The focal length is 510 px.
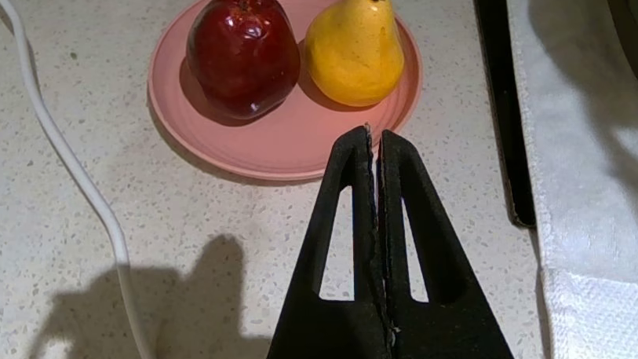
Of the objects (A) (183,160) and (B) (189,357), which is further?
(A) (183,160)

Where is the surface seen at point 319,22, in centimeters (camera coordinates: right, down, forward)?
(0.0, -10.2, 33.0)

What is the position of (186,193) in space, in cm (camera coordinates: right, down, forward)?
(-8.3, 0.9, 31.8)

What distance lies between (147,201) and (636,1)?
0.346 metres

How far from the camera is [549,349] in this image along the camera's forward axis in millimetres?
277

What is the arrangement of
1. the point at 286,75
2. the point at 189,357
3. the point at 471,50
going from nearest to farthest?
1. the point at 189,357
2. the point at 286,75
3. the point at 471,50

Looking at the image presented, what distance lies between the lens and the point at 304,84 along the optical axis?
1.189ft

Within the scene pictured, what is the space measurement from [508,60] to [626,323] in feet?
0.655

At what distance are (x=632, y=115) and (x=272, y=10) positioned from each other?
0.854ft

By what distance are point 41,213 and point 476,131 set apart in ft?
0.939

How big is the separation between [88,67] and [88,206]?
0.117 m

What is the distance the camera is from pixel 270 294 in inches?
11.28

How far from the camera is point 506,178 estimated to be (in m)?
0.330

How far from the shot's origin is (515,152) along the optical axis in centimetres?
34.1

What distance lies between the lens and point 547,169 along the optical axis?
331 mm

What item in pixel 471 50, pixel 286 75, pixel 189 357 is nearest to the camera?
pixel 189 357

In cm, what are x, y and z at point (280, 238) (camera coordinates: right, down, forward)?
(-2.3, 3.5, 30.4)

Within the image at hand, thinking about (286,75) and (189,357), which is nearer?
(189,357)

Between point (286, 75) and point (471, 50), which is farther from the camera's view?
point (471, 50)

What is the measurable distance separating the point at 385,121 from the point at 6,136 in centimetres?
25.5

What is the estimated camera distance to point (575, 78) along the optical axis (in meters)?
0.370

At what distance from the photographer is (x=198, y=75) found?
306 millimetres

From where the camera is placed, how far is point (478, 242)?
0.308m
